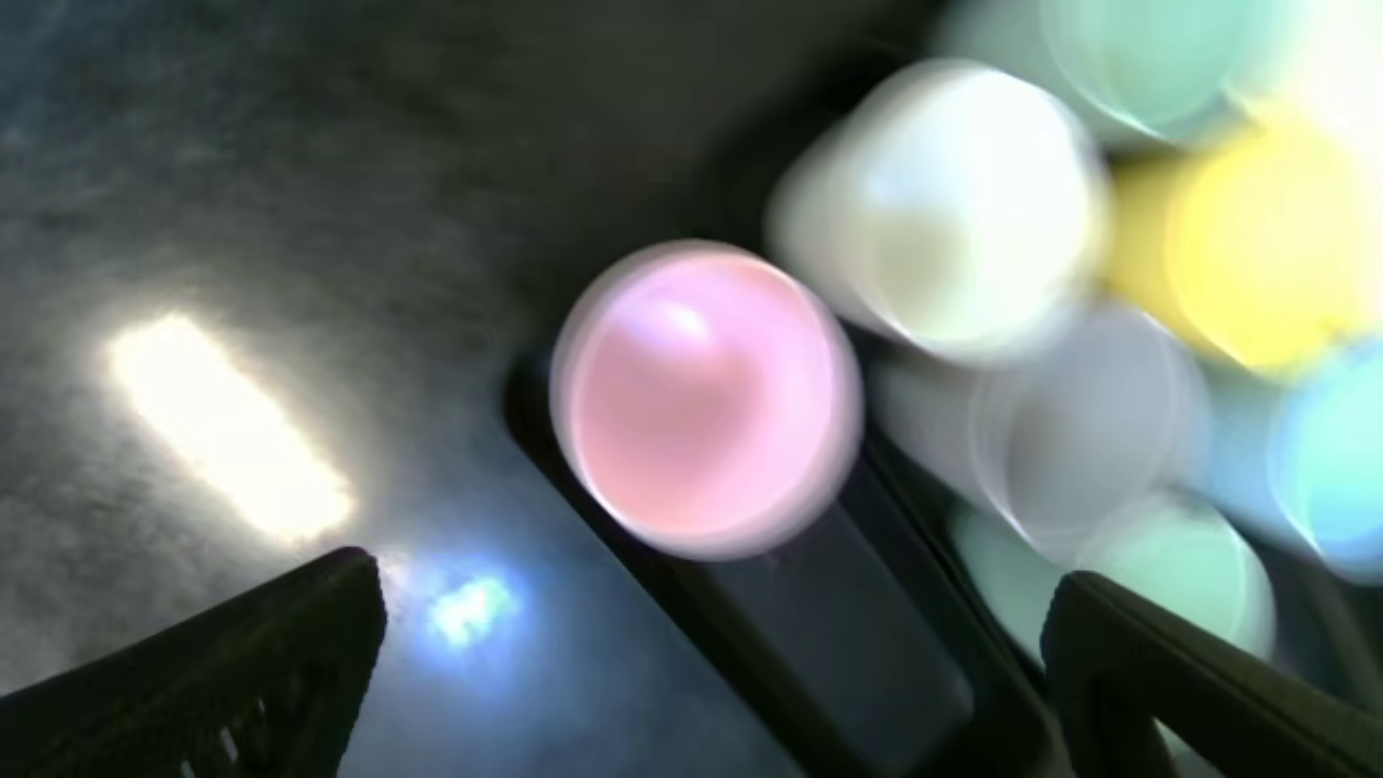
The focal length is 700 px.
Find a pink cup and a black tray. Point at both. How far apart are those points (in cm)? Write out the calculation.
Pink cup: at (670, 387), depth ≈ 18.5 cm
Black tray: at (833, 625), depth ≈ 29.4 cm
Offset across the image ≈ 12.0 cm
Depth offset = 29.4 − 18.5 = 10.9 cm
Distance = √(offset across the image² + depth offset²) = √(12.0² + 10.9²) = 16.2 cm
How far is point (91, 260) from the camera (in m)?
0.217
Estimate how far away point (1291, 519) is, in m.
0.234
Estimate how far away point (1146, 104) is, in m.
0.207
